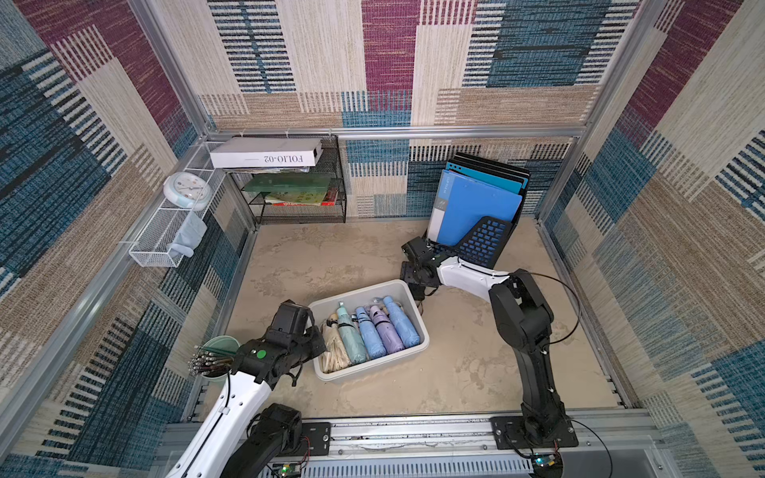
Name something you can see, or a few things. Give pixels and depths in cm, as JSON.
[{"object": "black wire shelf rack", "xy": [316, 193], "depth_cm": 104.3}, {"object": "white folio box", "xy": [263, 156], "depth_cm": 80.1}, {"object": "teal file folder", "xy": [450, 165], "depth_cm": 96.0}, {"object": "white round clock", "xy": [191, 191], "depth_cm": 76.9}, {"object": "green book on shelf", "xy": [275, 187], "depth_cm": 95.0}]
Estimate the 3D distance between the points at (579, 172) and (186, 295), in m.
1.299
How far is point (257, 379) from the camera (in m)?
0.490
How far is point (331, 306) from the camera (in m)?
0.856
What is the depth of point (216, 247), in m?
1.020
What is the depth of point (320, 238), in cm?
117.9
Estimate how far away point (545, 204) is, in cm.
120.6
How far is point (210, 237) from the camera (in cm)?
98.5
